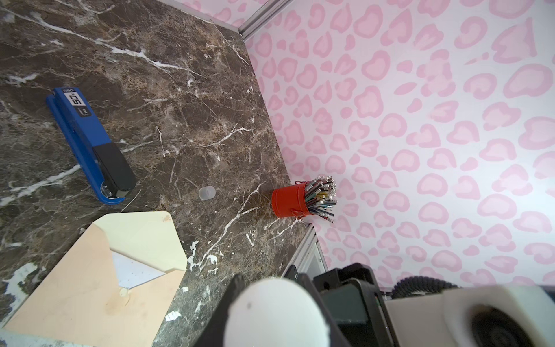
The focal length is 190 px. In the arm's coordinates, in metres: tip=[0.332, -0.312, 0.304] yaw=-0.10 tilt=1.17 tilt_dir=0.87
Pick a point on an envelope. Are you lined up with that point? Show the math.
Envelope: at (75, 285)
Going straight down, the gripper lands at: (90, 271)
Error right in the picture ≈ -0.011 m
Error up in the picture ≈ -0.014 m
Picture right, in the arm's axes = (cos(yaw), sin(yaw)) = (cos(-0.10), sin(-0.10)) = (0.995, -0.100)
Picture up, in the arm's axes = (-sin(yaw), cos(yaw)) = (0.100, 0.995)
Move = error right × picture right + error up × picture up = -0.011 × (0.995, -0.100) + (-0.014) × (0.100, 0.995) = (-0.012, -0.013) m
New position = tip + move = (0.332, -0.312) + (-0.012, -0.013) = (0.320, -0.325) m
Length of the move = √((-0.012)² + (-0.013)²) = 0.018 m
Lined up (within 0.02 m)? 0.018 < 0.02, so yes
